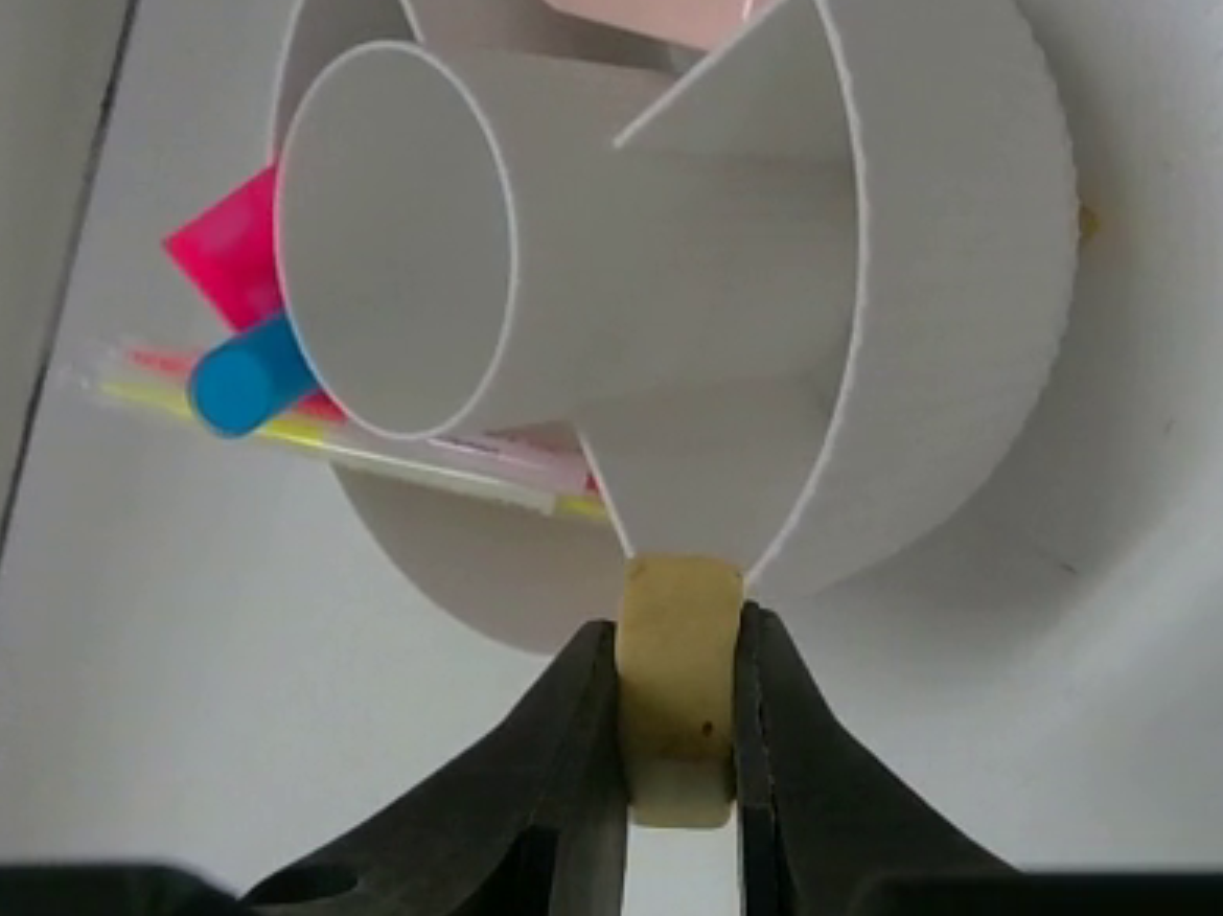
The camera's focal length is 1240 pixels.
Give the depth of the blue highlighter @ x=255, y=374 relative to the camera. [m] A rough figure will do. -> 0.21 m
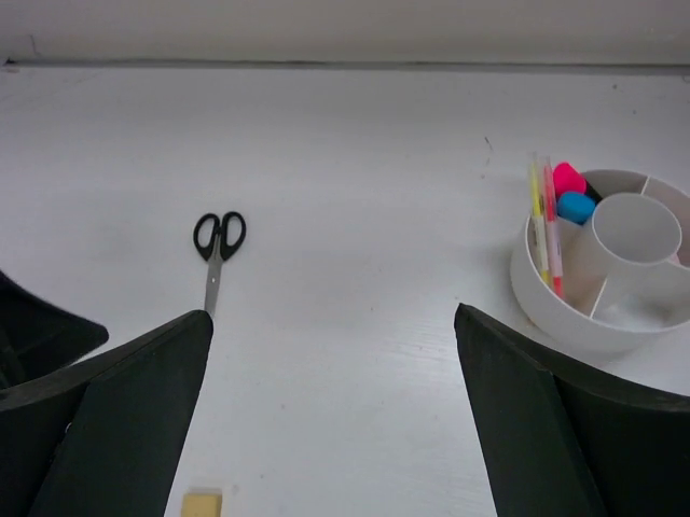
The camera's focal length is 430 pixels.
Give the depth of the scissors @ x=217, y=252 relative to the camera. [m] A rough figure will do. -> 0.49 m
